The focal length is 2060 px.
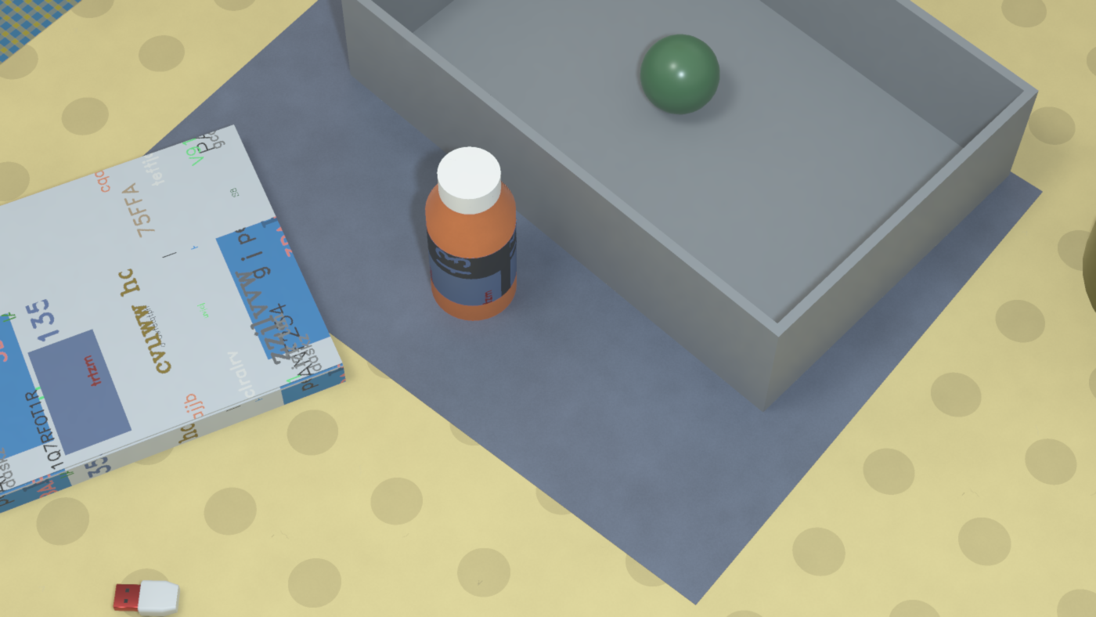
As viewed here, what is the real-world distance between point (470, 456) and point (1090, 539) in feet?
0.99

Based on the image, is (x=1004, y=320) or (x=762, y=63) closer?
(x=1004, y=320)

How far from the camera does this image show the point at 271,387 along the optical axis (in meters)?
1.01

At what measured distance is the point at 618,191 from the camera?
1091mm

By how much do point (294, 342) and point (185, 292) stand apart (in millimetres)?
64

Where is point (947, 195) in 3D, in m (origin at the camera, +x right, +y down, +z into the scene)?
(0.200, -0.057, 1.032)

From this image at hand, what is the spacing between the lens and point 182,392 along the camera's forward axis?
39.77 inches

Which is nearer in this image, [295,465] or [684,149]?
[295,465]

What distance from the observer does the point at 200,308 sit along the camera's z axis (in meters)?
1.03

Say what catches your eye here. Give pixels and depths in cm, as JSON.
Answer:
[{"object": "plug", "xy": [148, 597], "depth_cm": 96.6}, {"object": "bottle", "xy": [471, 236], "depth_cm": 99.0}]

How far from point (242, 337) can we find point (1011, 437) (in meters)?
0.39

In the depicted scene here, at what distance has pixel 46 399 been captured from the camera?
1.01 m

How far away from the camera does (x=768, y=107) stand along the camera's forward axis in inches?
44.08

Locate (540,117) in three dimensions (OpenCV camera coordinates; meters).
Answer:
(-0.004, -0.103, 1.115)

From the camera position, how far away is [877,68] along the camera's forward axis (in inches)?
43.99

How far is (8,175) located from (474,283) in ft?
0.88

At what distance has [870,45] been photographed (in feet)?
3.64

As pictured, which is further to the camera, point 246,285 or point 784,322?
point 246,285
